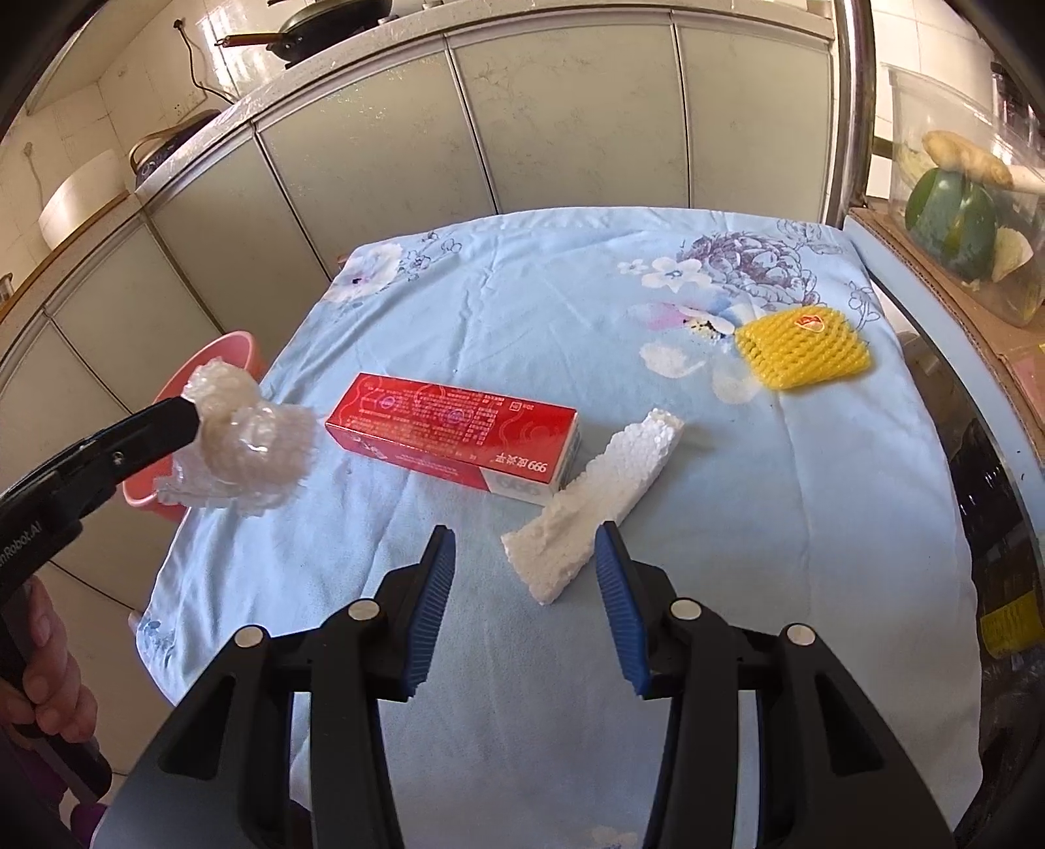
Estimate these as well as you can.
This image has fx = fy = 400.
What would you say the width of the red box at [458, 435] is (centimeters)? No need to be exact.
It measures about 5cm.
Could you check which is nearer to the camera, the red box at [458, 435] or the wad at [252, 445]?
Should be the wad.
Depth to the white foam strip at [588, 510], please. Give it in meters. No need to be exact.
Close to 0.16m.
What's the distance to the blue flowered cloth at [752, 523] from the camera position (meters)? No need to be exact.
It's 0.15m away.
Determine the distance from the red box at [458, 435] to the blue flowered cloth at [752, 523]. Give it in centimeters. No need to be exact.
Just about 14cm.
